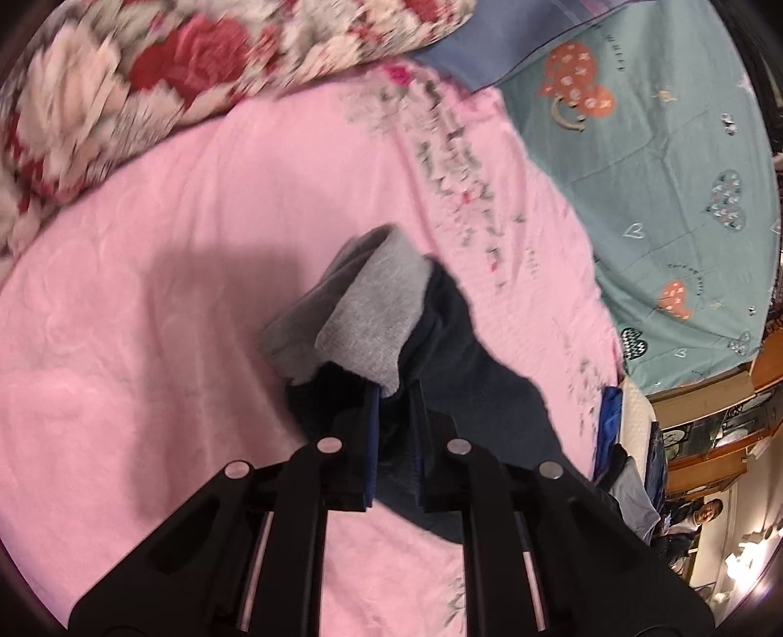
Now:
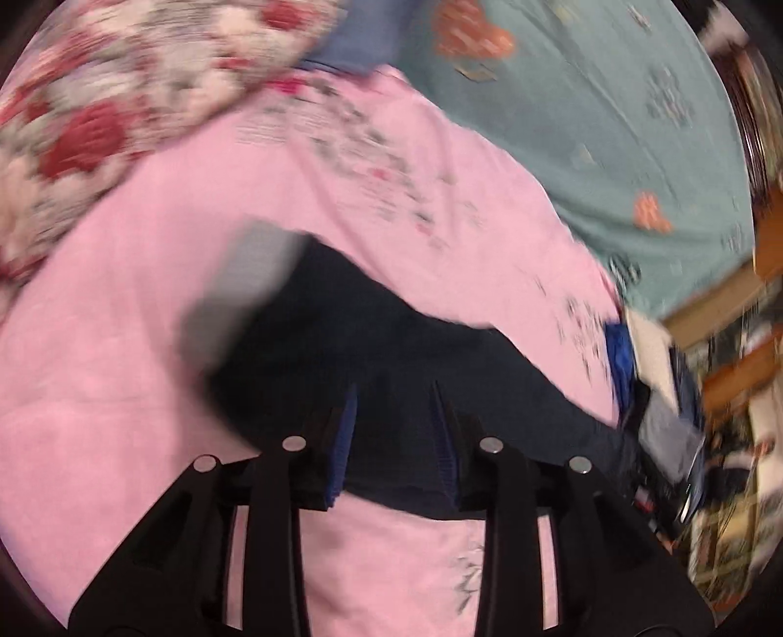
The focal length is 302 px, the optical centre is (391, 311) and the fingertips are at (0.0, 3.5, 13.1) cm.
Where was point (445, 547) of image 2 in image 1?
[449, 567]
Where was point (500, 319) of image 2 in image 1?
[532, 368]
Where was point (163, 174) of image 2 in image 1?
[258, 127]
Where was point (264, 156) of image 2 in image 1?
[366, 141]
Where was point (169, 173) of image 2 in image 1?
[264, 127]
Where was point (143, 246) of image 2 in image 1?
[222, 205]
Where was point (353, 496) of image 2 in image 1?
[388, 510]
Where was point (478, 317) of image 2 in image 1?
[518, 365]
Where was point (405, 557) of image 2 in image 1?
[419, 573]
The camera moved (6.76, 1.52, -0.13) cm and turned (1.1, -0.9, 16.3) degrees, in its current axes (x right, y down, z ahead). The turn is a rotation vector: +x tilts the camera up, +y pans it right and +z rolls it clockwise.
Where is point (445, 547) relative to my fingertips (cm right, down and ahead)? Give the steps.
In image 1: (449, 567)
Lens distortion: too large to triangulate
Estimated depth ~ 17.9 cm
Right of the camera ~ 4.2 cm
Down from the camera ~ 18.4 cm
Offset = (right, down, depth) - fingertips = (4.2, 18.4, 17.9) - (0.0, 3.5, 13.1) = (4.2, 14.9, 4.8) cm
Between the fingers? no
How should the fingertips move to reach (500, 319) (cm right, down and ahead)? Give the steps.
In image 1: (532, 368)
Lens distortion: too large to triangulate
Estimated depth ~ 35.9 cm
Right of the camera ~ 13.6 cm
Down from the camera ~ 0.9 cm
Offset = (right, down, depth) - fingertips = (13.6, 0.9, 35.9) - (0.0, 3.5, 13.1) = (13.6, -2.6, 22.8) cm
Between the fingers? no
